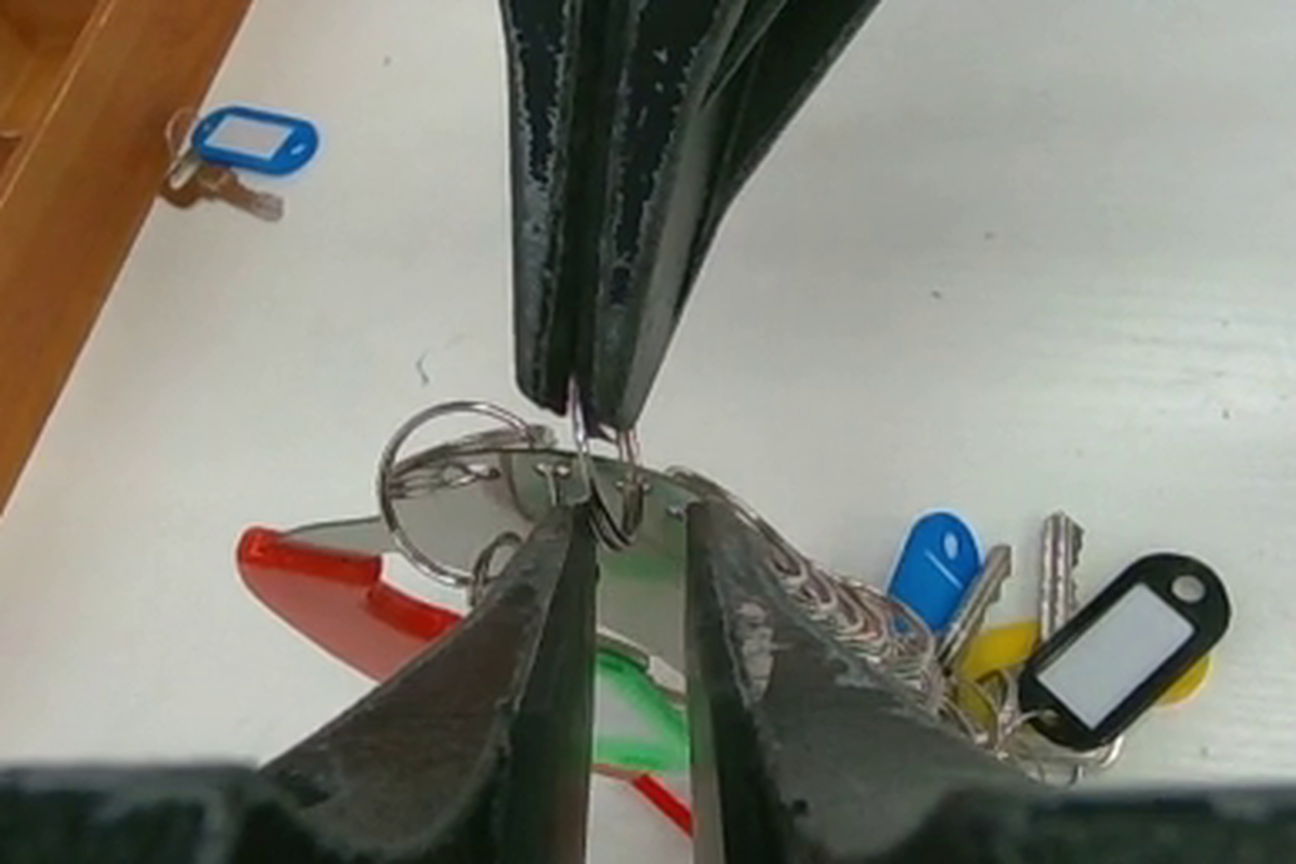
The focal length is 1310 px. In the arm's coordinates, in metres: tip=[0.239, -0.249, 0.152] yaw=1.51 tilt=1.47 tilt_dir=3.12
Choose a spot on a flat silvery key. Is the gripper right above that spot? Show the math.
Flat silvery key: at (544, 477)
Going straight down, the gripper lands at: (635, 528)
Offset right in the image ≈ -0.008 m
Offset up in the image ≈ 0.005 m
Image right, in the arm's axes = (cos(yaw), sin(yaw)) = (cos(1.51), sin(1.51)) = (0.061, 0.998)
Image up, in the arm's axes = (-sin(yaw), cos(yaw)) = (-0.998, 0.061)
Move = offset right · image right + offset up · image up = -0.008 · (0.061, 0.998) + 0.005 · (-0.998, 0.061) = (-0.005, -0.008) m
New position = tip + move = (0.239, -0.249) + (-0.005, -0.008) = (0.234, -0.257) m
Distance to move = √((-0.005)² + (-0.008)²) = 0.009 m
Lined up (within 0.02 m)? 0.009 < 0.02, so yes
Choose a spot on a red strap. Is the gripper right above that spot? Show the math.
Red strap: at (329, 591)
Going straight down, the gripper lands at: (635, 528)
Offset right in the image ≈ -0.053 m
Offset up in the image ≈ 0.008 m, ignoring height (the point only appears below the landing spot because of the viewpoint)
Image right, in the arm's axes = (cos(yaw), sin(yaw)) = (cos(1.51), sin(1.51)) = (0.061, 0.998)
Image up, in the arm's axes = (-sin(yaw), cos(yaw)) = (-0.998, 0.061)
Move = offset right · image right + offset up · image up = -0.053 · (0.061, 0.998) + 0.008 · (-0.998, 0.061) = (-0.011, -0.052) m
New position = tip + move = (0.239, -0.249) + (-0.011, -0.052) = (0.228, -0.301) m
Distance to move = √((-0.011)² + (-0.052)²) = 0.053 m
Lined up (within 0.02 m)? 0.053 ≥ 0.02, so no
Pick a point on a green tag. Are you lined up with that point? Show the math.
Green tag: at (637, 714)
Going straight down, the gripper lands at: (635, 528)
Offset right in the image ≈ -0.015 m
Offset up in the image ≈ -0.007 m
Image right, in the arm's axes = (cos(yaw), sin(yaw)) = (cos(1.51), sin(1.51)) = (0.061, 0.998)
Image up, in the arm's axes = (-sin(yaw), cos(yaw)) = (-0.998, 0.061)
Move = offset right · image right + offset up · image up = -0.015 · (0.061, 0.998) + (-0.007) · (-0.998, 0.061) = (0.006, -0.015) m
New position = tip + move = (0.239, -0.249) + (0.006, -0.015) = (0.245, -0.264) m
Distance to move = √(0.006² + (-0.015)²) = 0.016 m
Lined up (within 0.02 m)? 0.016 < 0.02, so yes
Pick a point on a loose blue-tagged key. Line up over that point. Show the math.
Loose blue-tagged key: at (246, 145)
Going straight down, the gripper lands at: (635, 528)
Offset right in the image ≈ -0.181 m
Offset up in the image ≈ 0.223 m
Image right, in the arm's axes = (cos(yaw), sin(yaw)) = (cos(1.51), sin(1.51)) = (0.061, 0.998)
Image up, in the arm's axes = (-sin(yaw), cos(yaw)) = (-0.998, 0.061)
Move = offset right · image right + offset up · image up = -0.181 · (0.061, 0.998) + 0.223 · (-0.998, 0.061) = (-0.234, -0.167) m
New position = tip + move = (0.239, -0.249) + (-0.234, -0.167) = (0.005, -0.416) m
Distance to move = √((-0.234)² + (-0.167)²) = 0.287 m
Lined up already (within 0.02 m)? 0.287 ≥ 0.02, so no
